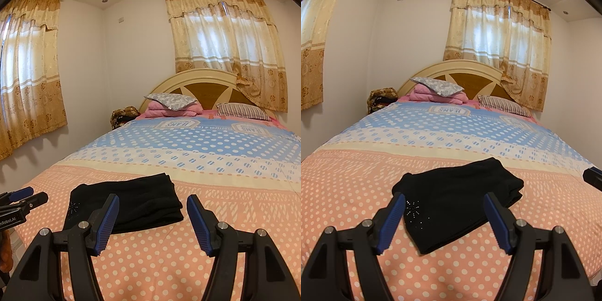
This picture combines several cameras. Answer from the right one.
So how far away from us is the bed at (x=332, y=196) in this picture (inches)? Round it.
9
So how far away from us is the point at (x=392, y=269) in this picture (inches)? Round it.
6
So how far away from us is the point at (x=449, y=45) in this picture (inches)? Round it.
60
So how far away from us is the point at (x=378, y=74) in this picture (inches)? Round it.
64
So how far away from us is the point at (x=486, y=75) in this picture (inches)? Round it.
66
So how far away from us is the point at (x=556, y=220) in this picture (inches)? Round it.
10
